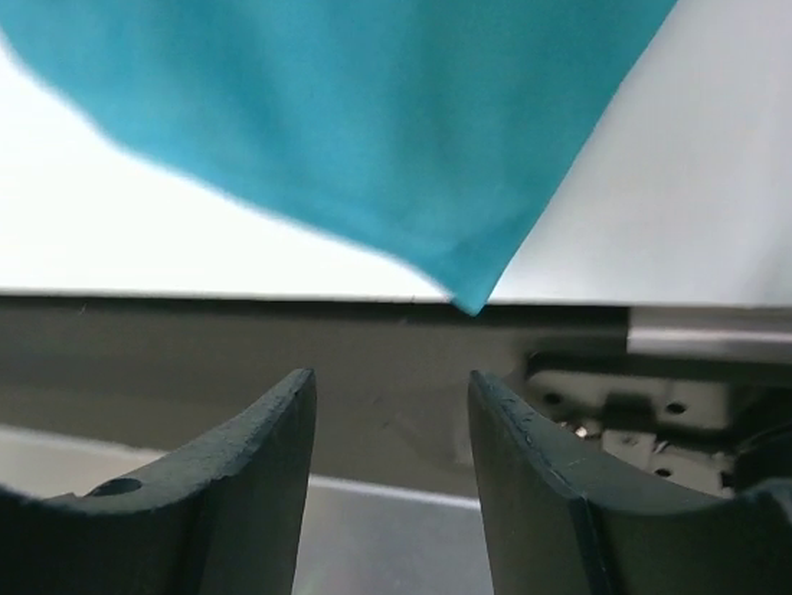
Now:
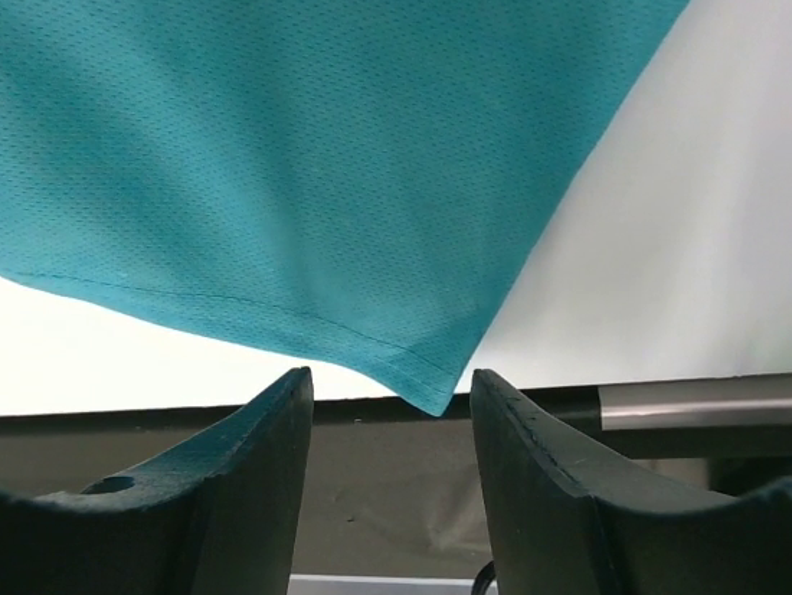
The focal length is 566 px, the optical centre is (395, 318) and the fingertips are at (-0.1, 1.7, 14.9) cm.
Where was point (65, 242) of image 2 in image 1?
[172, 109]
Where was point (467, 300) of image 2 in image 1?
[515, 199]
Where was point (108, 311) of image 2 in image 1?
[200, 181]
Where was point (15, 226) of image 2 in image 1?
[132, 89]
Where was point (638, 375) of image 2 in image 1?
[671, 294]
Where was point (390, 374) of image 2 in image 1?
[437, 271]
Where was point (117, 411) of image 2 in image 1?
[193, 294]
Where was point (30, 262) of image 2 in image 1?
[142, 125]
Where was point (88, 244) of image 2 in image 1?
[191, 113]
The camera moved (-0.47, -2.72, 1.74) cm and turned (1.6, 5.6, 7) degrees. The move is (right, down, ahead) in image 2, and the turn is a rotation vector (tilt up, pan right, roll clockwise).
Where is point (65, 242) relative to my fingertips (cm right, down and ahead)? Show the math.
Match in image 1: (172, 109)
Lens distortion: small
With the camera's turn undone = (172, 109) rotated by (-1.6, -5.6, -7) degrees = (84, 151)
Parallax in y = 151 - 242 = -91 px
Pixels from centre = 151 - 318 = -167 px
Depth = (focal length * move down - pixels from centre * move ahead) / parallax = (566 * (-2.72) - (-167) * 1.74) / (-91) = (-1539.52 - (-290.58)) / (-91) = -1248.94 / (-91) = 13.7 cm
Right of the camera = (x - centre x) * depth / focal length = (65 - 395) * 13.7 / 566 = -8.0 cm
Down from the camera = (y - centre y) * depth / focal length = (242 - 318) * 13.7 / 566 = -1.8 cm
Offset = (right, down, depth) - fingertips = (-8.0, -1.8, 13.7) - (-0.1, 1.7, 14.9) = (-7.9, -3.5, -1.2) cm
Between the fingers? no
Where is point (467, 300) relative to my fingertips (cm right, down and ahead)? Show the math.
Match in image 1: (515, 199)
Lens distortion: small
With the camera's turn undone = (515, 199) rotated by (-1.6, -5.6, -7) degrees = (444, 207)
Parallax in y = 207 - 300 = -93 px
Pixels from centre = 207 - 318 = -111 px
Depth = (focal length * move down - pixels from centre * move ahead) / parallax = (566 * (-2.72) - (-111) * 1.74) / (-93) = (-1539.52 - (-193.14)) / (-93) = -1346.38 / (-93) = 14.5 cm
Right of the camera = (x - centre x) * depth / focal length = (467 - 395) * 14.5 / 566 = 1.8 cm
Down from the camera = (y - centre y) * depth / focal length = (300 - 318) * 14.5 / 566 = -0.5 cm
Offset = (right, down, depth) - fingertips = (1.8, -0.5, 14.5) - (-0.1, 1.7, 14.9) = (1.9, -2.2, -0.4) cm
Between the fingers? maybe
